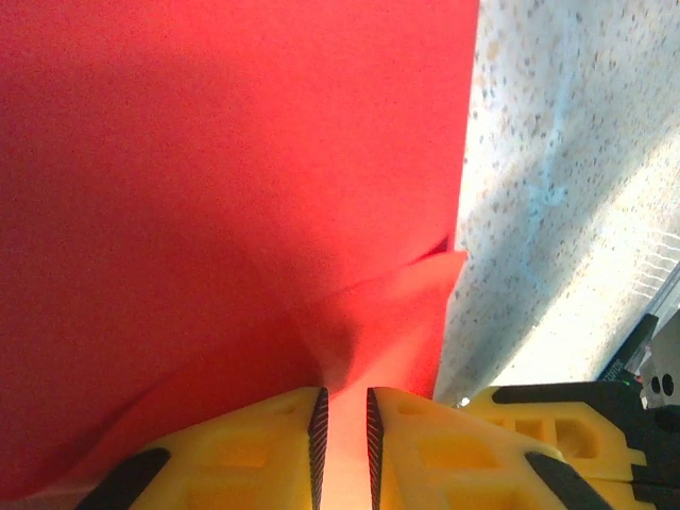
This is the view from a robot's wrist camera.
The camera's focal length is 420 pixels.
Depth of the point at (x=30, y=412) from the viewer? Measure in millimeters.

Looks like 54 mm.

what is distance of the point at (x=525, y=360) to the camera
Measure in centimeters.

Roughly 18.8 cm from the viewpoint.

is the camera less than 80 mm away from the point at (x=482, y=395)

nope

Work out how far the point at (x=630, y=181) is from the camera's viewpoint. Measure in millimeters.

Its depth is about 196 mm.

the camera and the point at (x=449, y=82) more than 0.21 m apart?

nope

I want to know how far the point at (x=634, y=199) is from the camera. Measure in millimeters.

214 mm.

